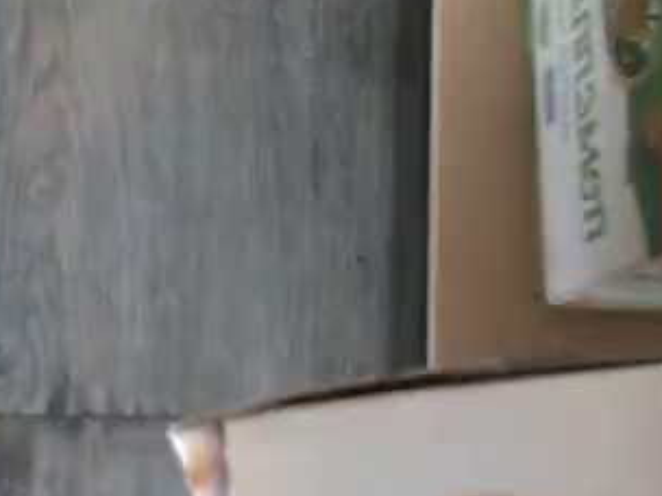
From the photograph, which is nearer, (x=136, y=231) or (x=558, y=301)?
(x=558, y=301)

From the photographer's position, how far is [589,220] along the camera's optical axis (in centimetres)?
32.2

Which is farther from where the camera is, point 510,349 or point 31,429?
point 31,429

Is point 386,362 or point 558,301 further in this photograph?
point 386,362

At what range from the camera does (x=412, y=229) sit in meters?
0.401

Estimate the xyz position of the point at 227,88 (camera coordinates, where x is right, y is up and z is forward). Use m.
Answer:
(-0.035, 0.054, 0.451)

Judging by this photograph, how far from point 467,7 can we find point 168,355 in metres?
0.146

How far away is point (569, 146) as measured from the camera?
336mm

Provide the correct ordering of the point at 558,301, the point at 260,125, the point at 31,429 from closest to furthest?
1. the point at 558,301
2. the point at 31,429
3. the point at 260,125

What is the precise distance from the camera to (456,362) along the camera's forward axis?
361 mm

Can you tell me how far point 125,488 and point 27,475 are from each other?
0.105 feet

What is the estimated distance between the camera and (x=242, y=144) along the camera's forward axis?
1.470 ft

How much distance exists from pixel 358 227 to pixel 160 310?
7.3 centimetres

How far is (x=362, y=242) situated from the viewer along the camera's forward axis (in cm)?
44.6

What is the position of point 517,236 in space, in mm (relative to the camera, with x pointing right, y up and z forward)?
(52, 3, 370)

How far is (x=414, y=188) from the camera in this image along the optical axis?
404 mm

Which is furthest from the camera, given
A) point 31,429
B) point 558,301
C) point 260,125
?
point 260,125

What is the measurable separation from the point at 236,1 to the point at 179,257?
0.300 ft

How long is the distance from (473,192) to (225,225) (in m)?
0.104

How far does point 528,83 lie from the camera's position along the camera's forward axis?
0.377 m

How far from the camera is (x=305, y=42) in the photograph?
0.458 meters

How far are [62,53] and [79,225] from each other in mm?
59

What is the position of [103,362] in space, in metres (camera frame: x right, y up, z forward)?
(-0.075, -0.037, 0.427)
